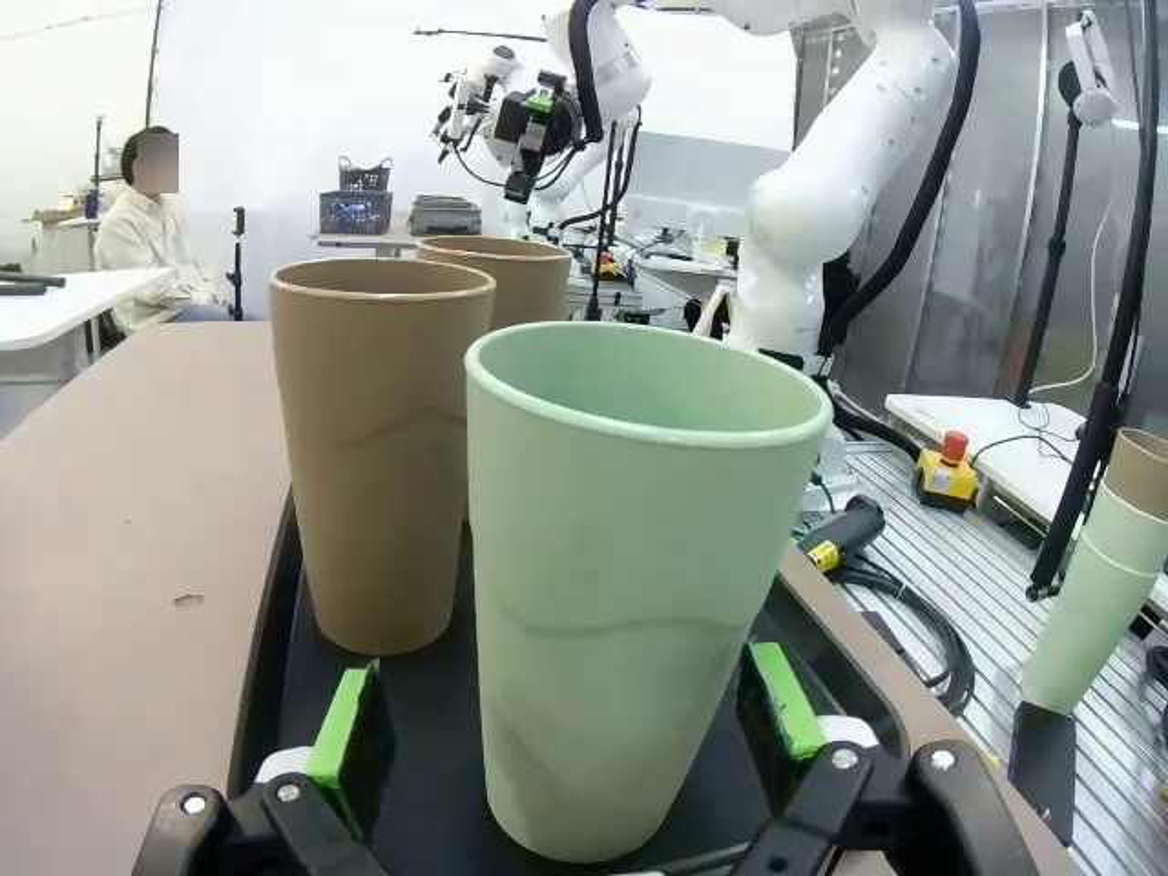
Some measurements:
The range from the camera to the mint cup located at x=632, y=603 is 13.5 centimeters.
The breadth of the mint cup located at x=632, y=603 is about 7.2 centimeters.
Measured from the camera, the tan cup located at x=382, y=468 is 23.0 centimeters away.
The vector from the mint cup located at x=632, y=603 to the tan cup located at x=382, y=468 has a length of 12.7 centimeters.
